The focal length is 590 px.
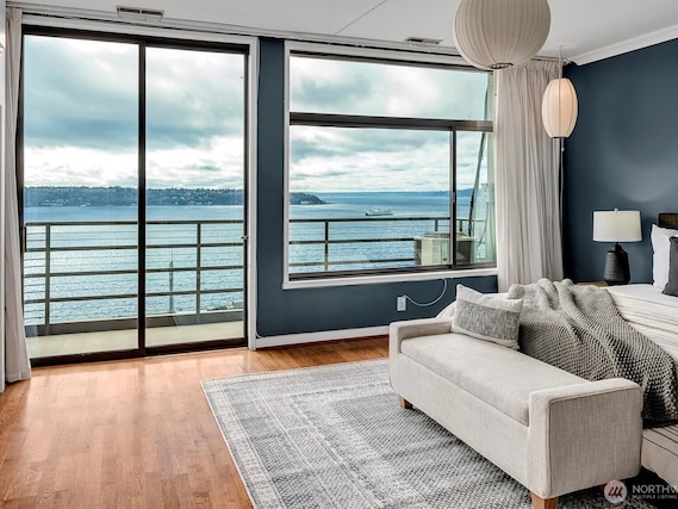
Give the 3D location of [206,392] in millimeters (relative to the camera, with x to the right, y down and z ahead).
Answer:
(-859, 897, 3811)

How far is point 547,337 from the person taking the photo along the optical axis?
308 centimetres

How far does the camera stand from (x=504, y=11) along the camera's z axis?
8.56ft

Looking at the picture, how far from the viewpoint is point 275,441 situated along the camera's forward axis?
3.06 m

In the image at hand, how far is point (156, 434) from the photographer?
3.16m

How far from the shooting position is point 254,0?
3931 mm

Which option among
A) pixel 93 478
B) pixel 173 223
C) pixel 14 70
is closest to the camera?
pixel 93 478

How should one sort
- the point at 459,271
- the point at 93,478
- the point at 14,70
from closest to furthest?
the point at 93,478 → the point at 14,70 → the point at 459,271

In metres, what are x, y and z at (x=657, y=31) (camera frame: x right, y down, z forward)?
(2.54, -1.78, 4.73)

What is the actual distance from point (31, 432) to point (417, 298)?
3.36m

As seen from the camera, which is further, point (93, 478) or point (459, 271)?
point (459, 271)

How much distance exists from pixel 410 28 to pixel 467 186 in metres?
1.69

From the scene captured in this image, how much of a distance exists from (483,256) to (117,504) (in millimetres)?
4230

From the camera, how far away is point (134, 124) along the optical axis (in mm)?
4510

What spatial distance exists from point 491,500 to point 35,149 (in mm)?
3803

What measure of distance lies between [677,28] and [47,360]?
17.9 feet

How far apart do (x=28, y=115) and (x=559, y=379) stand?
12.8 ft

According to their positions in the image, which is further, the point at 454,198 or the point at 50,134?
the point at 454,198

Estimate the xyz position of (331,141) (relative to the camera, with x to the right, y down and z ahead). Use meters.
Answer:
(-0.06, -0.99, 5.17)

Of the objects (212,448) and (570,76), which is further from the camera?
(570,76)

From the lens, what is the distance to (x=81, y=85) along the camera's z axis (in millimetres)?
4350

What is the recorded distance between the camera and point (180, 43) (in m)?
4.59

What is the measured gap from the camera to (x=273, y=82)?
482cm
